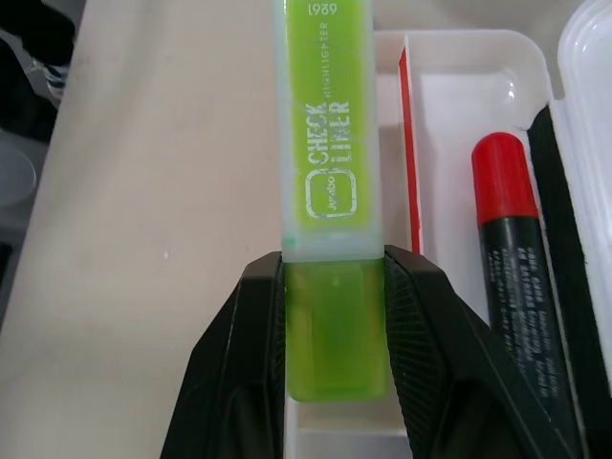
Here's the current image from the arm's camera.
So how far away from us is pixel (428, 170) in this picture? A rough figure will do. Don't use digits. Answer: fifteen centimetres
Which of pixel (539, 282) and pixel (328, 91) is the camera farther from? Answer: pixel (539, 282)
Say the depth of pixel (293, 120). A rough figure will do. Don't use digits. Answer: nine centimetres
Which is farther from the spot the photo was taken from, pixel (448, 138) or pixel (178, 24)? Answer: pixel (178, 24)
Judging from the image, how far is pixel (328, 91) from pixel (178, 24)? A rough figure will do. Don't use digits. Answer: fourteen centimetres
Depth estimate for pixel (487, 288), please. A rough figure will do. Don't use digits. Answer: twelve centimetres
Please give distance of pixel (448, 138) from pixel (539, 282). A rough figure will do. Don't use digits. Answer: seven centimetres
